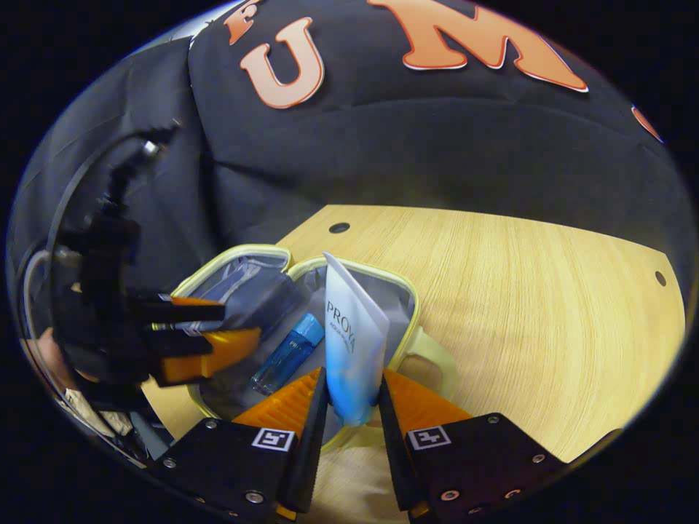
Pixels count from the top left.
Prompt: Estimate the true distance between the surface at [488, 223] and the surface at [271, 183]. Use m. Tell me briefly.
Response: Just about 0.658m.

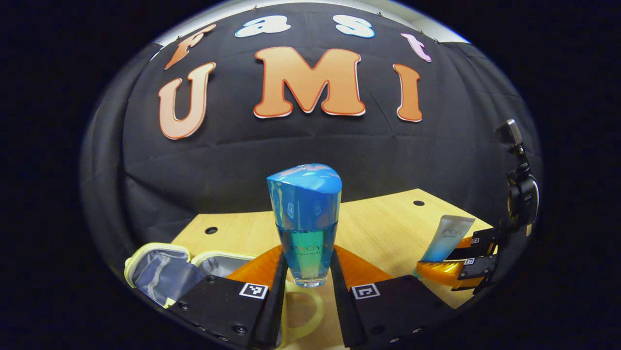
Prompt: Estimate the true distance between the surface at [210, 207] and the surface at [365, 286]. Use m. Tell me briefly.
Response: Just about 0.688m.

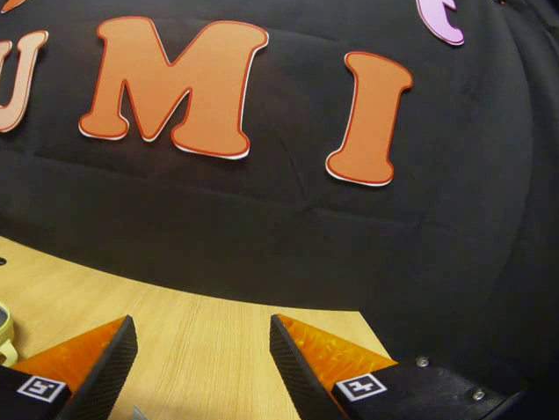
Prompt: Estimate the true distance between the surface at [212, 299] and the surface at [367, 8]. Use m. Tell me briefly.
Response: Just about 0.852m.

